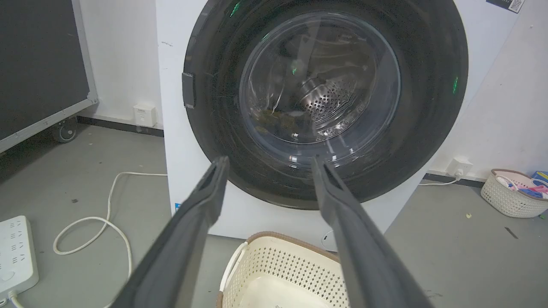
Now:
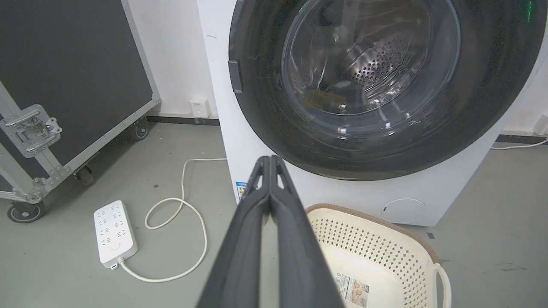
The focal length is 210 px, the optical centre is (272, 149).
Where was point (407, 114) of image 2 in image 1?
[351, 150]
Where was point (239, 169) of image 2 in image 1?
[180, 189]
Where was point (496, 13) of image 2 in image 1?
[429, 73]
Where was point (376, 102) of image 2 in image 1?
[324, 134]
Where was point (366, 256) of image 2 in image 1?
[305, 287]
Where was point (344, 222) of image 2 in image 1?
[287, 251]
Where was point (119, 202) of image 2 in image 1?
[22, 217]
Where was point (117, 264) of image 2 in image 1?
[6, 300]
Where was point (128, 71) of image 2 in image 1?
[62, 63]
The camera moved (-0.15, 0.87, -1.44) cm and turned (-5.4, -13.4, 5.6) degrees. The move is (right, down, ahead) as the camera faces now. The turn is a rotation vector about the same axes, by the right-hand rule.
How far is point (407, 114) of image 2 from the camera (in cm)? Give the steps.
Same point in image 1: (351, 150)
Lens distortion: small
Corrected for the turn = (351, 150) rotated by (5.4, 13.4, -5.6) degrees = (413, 118)
Disparity in x = 413 - 407 = 6 px, too small to triangulate
Depth by eye ~ 43.5 cm
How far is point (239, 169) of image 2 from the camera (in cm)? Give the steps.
Same point in image 1: (180, 189)
Lens distortion: small
Corrected for the turn = (180, 189) rotated by (5.4, 13.4, -5.6) degrees = (238, 173)
Disparity in y = 173 - 169 = 4 px, too small to triangulate
Depth by eye ~ 60.8 cm
